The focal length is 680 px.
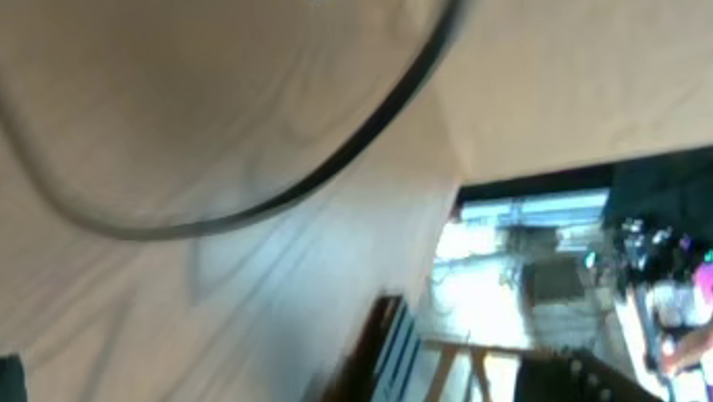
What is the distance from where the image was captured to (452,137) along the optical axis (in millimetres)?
937

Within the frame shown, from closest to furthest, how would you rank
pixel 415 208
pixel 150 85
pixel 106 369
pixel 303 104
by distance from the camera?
pixel 106 369
pixel 150 85
pixel 303 104
pixel 415 208

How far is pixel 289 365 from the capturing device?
49.0 cm

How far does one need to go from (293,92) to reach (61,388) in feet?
1.045

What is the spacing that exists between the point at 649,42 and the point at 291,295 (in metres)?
0.553

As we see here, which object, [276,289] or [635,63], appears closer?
[276,289]

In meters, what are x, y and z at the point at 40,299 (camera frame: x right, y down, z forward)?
(-0.147, 0.046, 0.300)

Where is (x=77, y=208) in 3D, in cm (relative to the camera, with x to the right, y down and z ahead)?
(-14.1, 0.4, 32.8)

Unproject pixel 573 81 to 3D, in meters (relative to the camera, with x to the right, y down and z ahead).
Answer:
(0.264, -0.148, 0.858)

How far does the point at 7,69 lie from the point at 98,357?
148 millimetres

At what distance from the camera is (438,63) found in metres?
0.886

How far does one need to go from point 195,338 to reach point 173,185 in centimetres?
9.2

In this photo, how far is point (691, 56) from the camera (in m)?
0.809

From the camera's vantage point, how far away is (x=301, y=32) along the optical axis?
0.589 metres

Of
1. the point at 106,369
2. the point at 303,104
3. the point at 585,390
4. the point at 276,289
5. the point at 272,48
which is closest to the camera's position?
the point at 585,390

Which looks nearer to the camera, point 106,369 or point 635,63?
point 106,369

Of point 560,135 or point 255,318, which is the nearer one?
point 255,318

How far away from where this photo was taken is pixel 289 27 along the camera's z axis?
22.41 inches

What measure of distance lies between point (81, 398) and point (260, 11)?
330 mm

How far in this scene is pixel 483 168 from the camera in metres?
0.953

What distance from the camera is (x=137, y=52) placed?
1.265 ft

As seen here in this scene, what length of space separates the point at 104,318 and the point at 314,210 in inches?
9.74

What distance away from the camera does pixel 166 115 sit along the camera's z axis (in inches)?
15.83
